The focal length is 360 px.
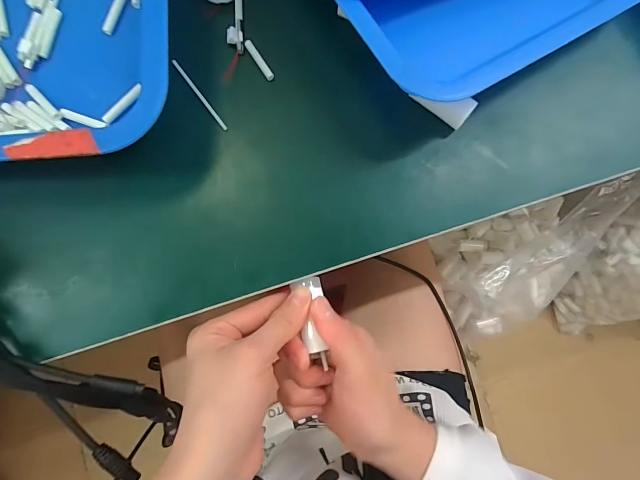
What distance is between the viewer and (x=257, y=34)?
24.5 cm

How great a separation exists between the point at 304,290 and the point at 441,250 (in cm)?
41.6

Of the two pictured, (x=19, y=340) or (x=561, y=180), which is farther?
(x=561, y=180)

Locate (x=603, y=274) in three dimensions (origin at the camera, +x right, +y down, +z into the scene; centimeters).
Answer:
(61.7, 7.4, 78.1)

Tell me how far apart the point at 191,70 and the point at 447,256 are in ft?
1.582

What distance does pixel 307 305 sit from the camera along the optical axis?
0.739 feet

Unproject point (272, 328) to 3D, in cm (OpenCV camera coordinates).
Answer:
(-2.8, 5.2, 21.1)

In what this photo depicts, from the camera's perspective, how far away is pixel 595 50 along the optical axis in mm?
255

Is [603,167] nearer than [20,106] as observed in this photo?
No

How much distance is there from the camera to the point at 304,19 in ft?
0.789

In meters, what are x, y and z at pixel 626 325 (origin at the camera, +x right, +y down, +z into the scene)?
(0.842, 0.234, 0.986)

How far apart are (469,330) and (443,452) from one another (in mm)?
466

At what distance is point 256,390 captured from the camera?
7.51 inches

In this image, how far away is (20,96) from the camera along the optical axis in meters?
0.218

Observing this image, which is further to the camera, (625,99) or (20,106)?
(625,99)

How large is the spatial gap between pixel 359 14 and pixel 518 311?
57.6cm

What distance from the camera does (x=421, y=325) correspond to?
44.2 cm

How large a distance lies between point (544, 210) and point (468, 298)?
18.8 centimetres

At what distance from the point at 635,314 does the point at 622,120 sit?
0.747 metres

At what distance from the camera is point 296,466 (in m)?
0.301

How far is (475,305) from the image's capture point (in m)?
0.632
